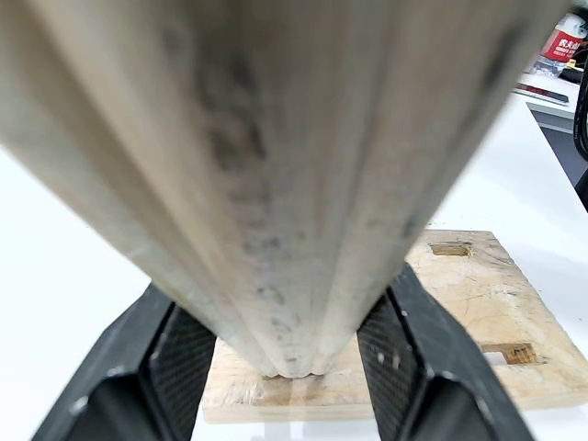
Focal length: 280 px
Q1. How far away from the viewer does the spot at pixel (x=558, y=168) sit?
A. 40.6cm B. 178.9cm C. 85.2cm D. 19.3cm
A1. A

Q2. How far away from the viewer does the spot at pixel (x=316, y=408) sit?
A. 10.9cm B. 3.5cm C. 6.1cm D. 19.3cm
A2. A

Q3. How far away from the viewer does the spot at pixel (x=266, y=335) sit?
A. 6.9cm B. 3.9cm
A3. A

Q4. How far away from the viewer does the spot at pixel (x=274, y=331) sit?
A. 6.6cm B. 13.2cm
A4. A

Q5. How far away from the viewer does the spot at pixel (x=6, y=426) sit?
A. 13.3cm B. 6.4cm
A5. A

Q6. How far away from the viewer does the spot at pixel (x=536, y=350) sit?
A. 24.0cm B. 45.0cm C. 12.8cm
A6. C

